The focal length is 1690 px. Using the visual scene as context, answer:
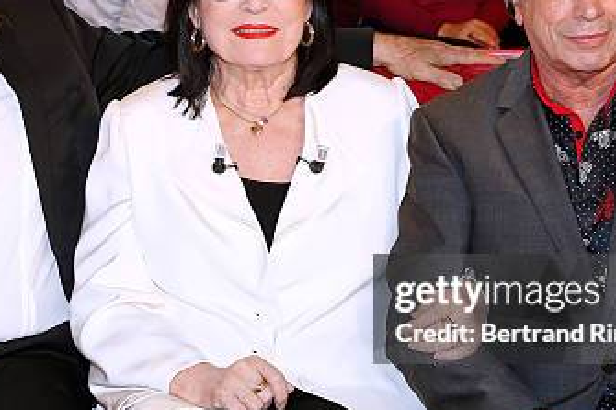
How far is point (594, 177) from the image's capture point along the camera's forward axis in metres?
2.58

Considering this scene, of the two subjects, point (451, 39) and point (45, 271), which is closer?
point (45, 271)

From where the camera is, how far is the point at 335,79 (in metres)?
2.84

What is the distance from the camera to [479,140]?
260 centimetres

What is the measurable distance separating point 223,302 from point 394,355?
0.93ft

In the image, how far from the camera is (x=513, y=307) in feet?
8.49

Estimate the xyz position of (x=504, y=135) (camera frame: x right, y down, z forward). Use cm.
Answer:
(30, -11, 259)

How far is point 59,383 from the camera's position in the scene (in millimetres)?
2701

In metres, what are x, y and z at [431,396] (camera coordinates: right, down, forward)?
(0.19, 0.29, 2.57)

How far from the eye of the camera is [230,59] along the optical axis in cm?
276

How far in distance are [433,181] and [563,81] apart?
25cm

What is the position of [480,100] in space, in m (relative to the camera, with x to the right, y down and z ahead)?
(0.27, -0.16, 2.64)

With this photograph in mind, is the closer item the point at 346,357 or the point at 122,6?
the point at 346,357

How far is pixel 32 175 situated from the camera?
9.12 feet

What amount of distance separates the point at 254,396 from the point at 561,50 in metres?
0.70

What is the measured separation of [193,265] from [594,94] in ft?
2.25

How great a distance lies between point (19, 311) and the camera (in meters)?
2.75

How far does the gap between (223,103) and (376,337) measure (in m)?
0.47

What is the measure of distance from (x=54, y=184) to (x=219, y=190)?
0.28 meters

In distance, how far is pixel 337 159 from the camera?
2.73 meters
